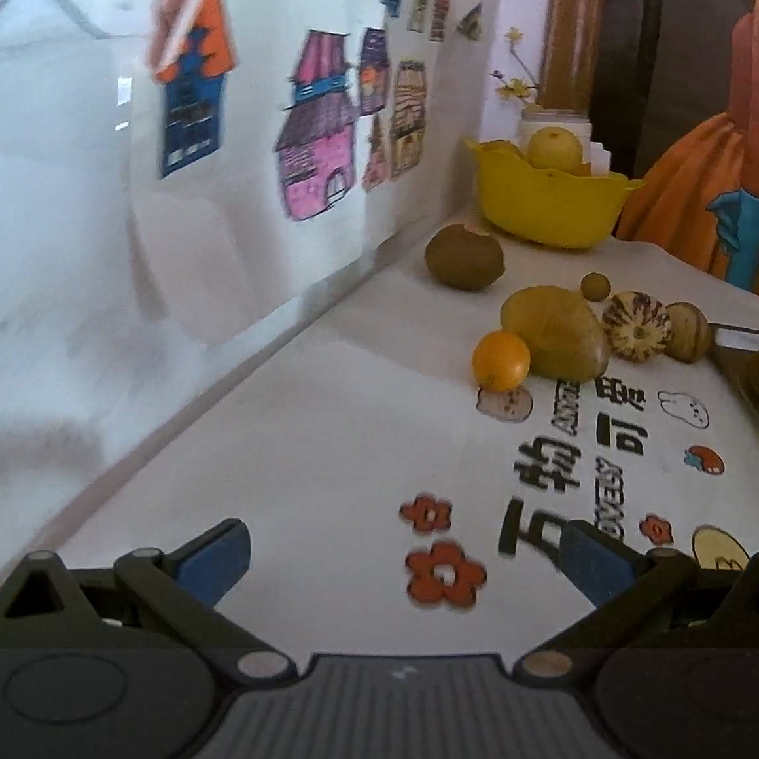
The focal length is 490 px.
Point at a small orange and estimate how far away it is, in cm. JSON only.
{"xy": [500, 355], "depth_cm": 26.2}
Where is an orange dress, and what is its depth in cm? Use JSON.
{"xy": [744, 148], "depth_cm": 62.4}
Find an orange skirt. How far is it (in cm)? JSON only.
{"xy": [667, 219], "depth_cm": 76.3}
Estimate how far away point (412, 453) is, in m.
0.228
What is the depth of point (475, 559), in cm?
18.2
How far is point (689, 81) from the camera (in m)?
0.597
